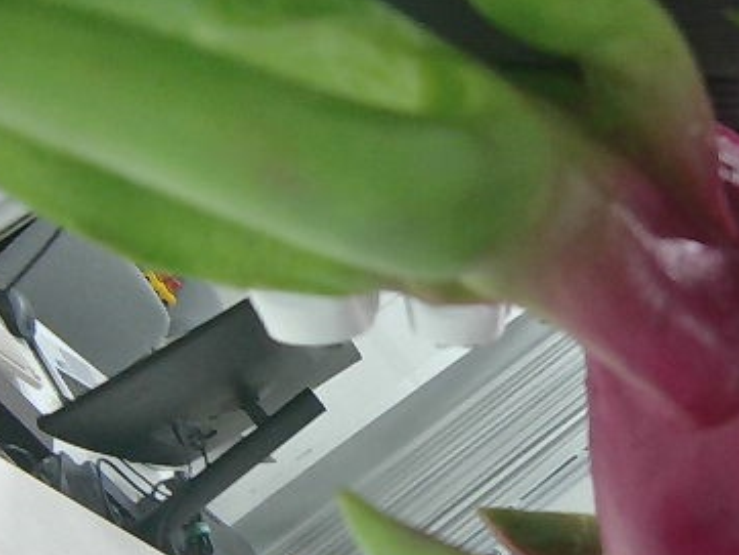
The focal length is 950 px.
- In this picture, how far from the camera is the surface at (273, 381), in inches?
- Approx. 50.7 inches
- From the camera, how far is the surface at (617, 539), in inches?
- Approx. 4.5 inches
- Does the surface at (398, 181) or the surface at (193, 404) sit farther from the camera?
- The surface at (193, 404)
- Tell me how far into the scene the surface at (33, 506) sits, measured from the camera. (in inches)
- Approx. 35.9 inches
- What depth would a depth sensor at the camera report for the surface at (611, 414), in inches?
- Approx. 4.3 inches
